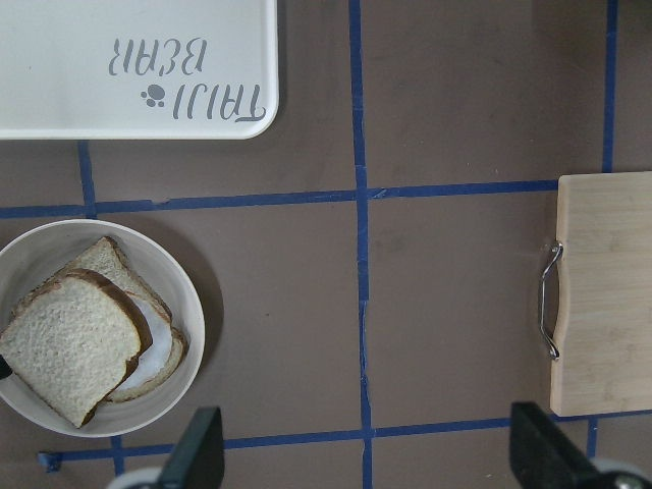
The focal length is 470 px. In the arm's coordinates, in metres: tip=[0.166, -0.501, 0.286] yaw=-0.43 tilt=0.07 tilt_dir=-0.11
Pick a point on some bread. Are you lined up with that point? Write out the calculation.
Bread: at (70, 347)
Spot straight below the gripper: (320, 279)
Offset right in the picture ≈ -0.226 m
Offset up in the picture ≈ -0.053 m
Picture right, in the arm's axes = (cos(yaw), sin(yaw)) = (cos(-0.43), sin(-0.43)) = (0.909, -0.417)
Picture up, in the arm's axes = (-sin(yaw), cos(yaw)) = (0.417, 0.909)
Move = offset right × picture right + offset up × picture up = -0.226 × (0.909, -0.417) + (-0.053) × (0.417, 0.909) = (-0.228, 0.046) m
New position = tip + move = (0.166, -0.501) + (-0.228, 0.046) = (-0.062, -0.455) m
Length of the move = √((-0.228)² + 0.046²) = 0.233 m
Lined up (within 0.02 m)? 0.233 ≥ 0.02, so no
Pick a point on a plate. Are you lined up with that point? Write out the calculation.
Plate: at (191, 319)
Spot straight below the gripper: (320, 279)
Offset right in the picture ≈ -0.121 m
Offset up in the picture ≈ -0.032 m
Picture right, in the arm's axes = (cos(yaw), sin(yaw)) = (cos(-0.43), sin(-0.43)) = (0.909, -0.417)
Picture up, in the arm's axes = (-sin(yaw), cos(yaw)) = (0.417, 0.909)
Move = offset right × picture right + offset up × picture up = -0.121 × (0.909, -0.417) + (-0.032) × (0.417, 0.909) = (-0.123, 0.021) m
New position = tip + move = (0.166, -0.501) + (-0.123, 0.021) = (0.043, -0.480) m
Length of the move = √((-0.123)² + 0.021²) = 0.125 m
Lined up (within 0.02 m)? 0.125 ≥ 0.02, so no
